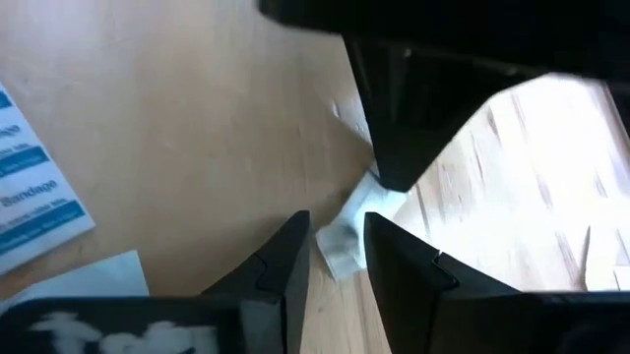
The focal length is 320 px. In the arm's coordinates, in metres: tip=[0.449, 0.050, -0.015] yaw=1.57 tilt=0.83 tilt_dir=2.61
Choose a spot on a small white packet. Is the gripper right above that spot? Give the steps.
Small white packet: pixel (345, 236)
Spot straight below the gripper: (345, 229)
Error right in the image: about -0.003 m
Error up in the image: about -0.003 m
Image right, in the arm's axes = (cos(yaw), sin(yaw)) = (cos(1.57), sin(1.57)) = (0.001, 1.000)
Image up, in the arm's axes = (-sin(yaw), cos(yaw)) = (-1.000, 0.001)
Move = error right * image right + error up * image up = -0.003 * (0.001, 1.000) + (-0.003) * (-1.000, 0.001) = (0.003, -0.003) m
Goal = tip + move = (0.449, 0.050) + (0.003, -0.003) = (0.452, 0.047) m
Distance to move = sqrt(0.003^2 + (-0.003)^2) = 0.004 m
Lined up (within 0.02 m)? 0.004 < 0.02, so yes
